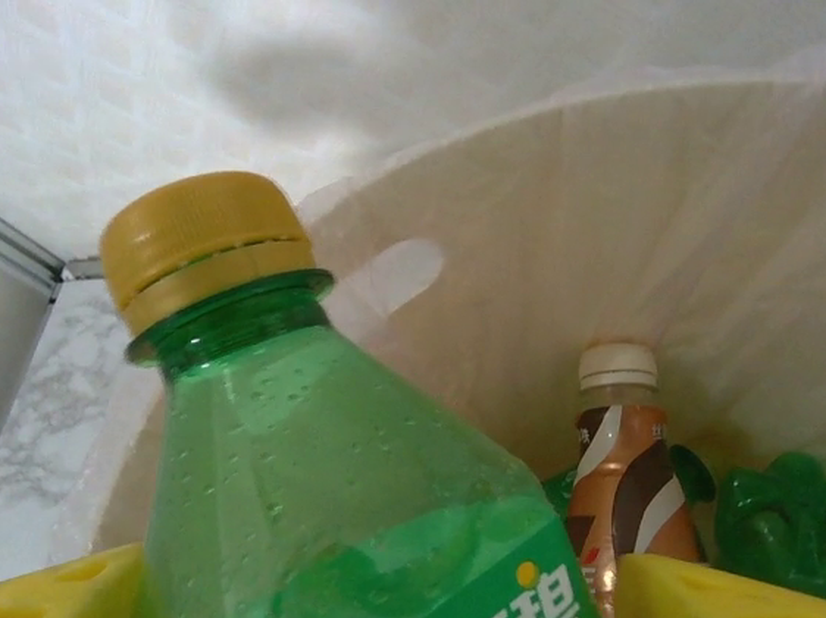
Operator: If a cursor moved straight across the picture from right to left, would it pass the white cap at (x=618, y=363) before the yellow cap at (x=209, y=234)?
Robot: Yes
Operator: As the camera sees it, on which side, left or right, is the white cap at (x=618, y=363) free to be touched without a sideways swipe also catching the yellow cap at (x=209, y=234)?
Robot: Right
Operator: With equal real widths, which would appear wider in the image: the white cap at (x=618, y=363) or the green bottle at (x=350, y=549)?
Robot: The green bottle
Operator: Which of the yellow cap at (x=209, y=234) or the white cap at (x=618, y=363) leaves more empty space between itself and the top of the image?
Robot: The white cap
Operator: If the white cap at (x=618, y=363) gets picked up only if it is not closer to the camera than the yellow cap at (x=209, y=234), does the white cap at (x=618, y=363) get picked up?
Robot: Yes
